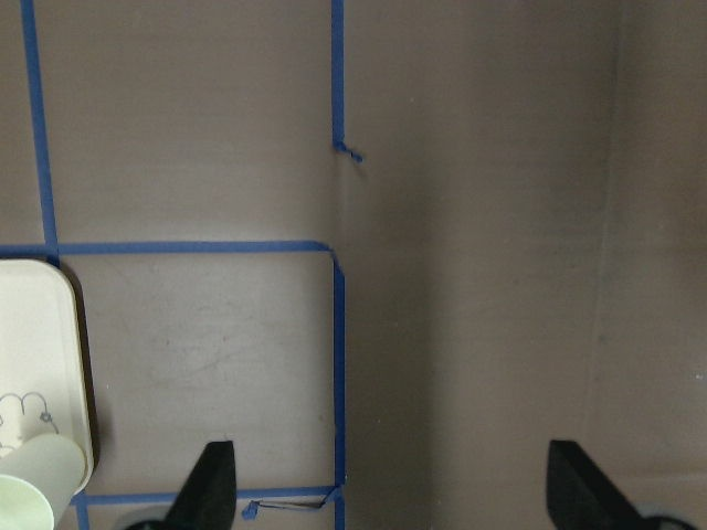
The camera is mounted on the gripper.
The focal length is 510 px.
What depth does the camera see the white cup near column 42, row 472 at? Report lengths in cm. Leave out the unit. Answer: 39.6
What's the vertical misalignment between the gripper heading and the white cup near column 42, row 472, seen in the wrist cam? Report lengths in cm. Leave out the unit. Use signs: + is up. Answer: -12.8
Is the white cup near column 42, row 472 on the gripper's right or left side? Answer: left
